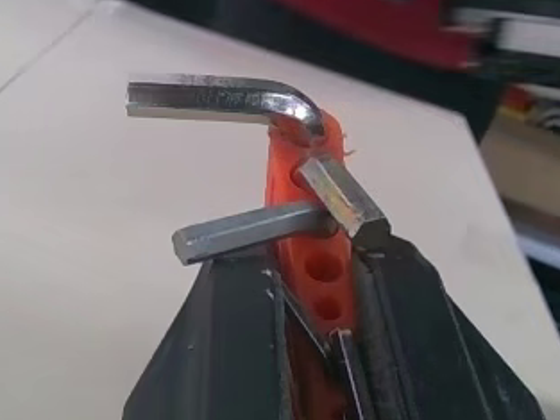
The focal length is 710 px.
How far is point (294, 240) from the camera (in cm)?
8.8
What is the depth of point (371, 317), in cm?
7.4
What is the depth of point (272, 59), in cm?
73.9
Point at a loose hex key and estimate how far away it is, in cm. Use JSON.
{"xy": [222, 99], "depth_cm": 9.7}
